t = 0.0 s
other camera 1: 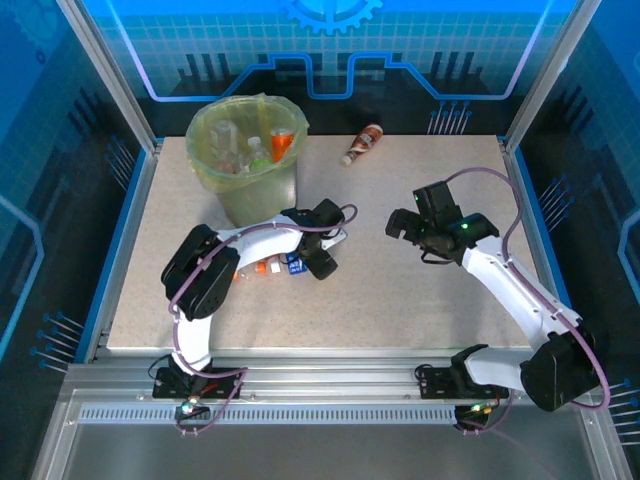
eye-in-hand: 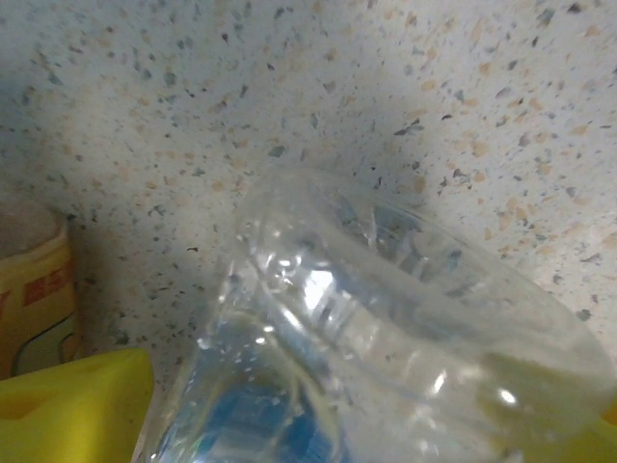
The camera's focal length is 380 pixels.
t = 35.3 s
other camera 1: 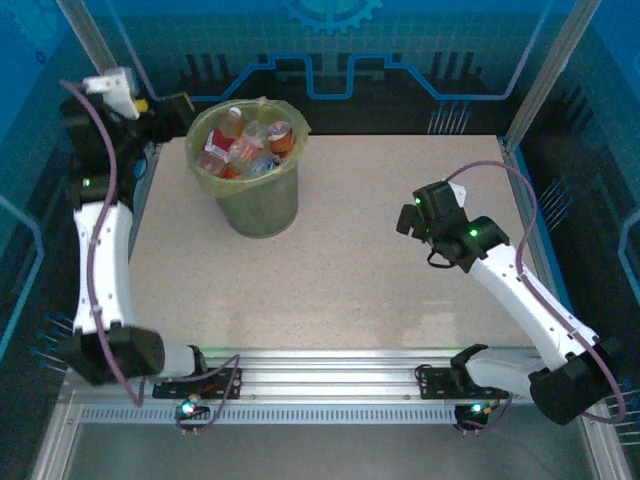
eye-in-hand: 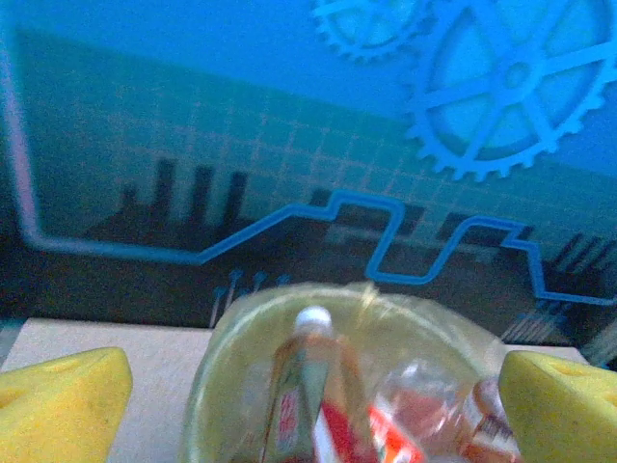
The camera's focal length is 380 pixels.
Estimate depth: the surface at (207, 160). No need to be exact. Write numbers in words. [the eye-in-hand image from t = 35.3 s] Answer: Four hundred forty-four millimetres.
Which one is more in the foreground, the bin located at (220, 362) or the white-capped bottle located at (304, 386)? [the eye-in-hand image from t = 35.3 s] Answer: The white-capped bottle.
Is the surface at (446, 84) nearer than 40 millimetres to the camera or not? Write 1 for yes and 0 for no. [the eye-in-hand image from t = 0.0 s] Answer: 0
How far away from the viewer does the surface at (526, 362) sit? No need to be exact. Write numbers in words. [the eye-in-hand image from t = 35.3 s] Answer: Eighty-two millimetres.
